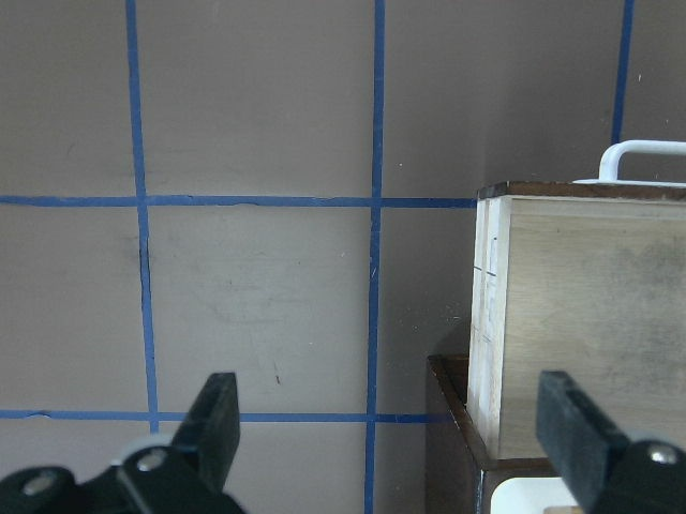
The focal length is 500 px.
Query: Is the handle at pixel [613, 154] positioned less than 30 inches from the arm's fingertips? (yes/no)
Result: Yes.
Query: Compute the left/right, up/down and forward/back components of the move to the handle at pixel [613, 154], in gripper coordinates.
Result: 6.8 inches to the right, 2.7 inches up and 8.9 inches forward.
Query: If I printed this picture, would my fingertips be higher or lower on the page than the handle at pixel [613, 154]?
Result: Lower.
